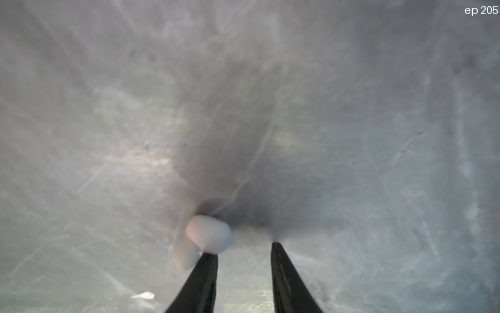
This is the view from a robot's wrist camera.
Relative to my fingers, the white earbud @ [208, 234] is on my left.
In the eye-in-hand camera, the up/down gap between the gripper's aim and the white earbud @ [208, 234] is 0.014m up.
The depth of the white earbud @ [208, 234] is 0.086m.
